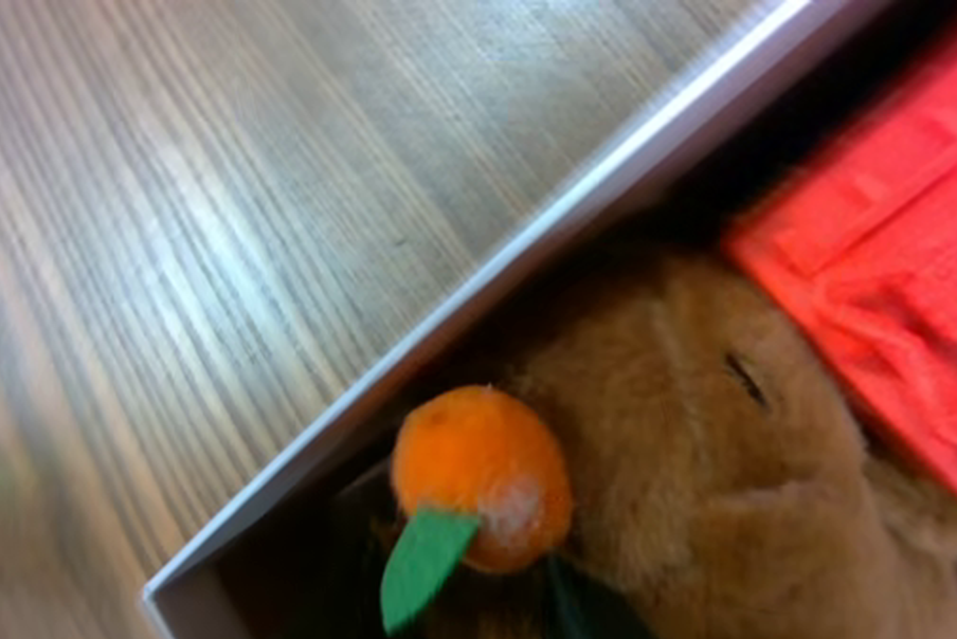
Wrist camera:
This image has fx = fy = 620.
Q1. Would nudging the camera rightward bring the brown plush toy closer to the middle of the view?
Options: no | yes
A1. yes

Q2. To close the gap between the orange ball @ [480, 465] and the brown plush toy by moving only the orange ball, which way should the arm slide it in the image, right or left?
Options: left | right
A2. right

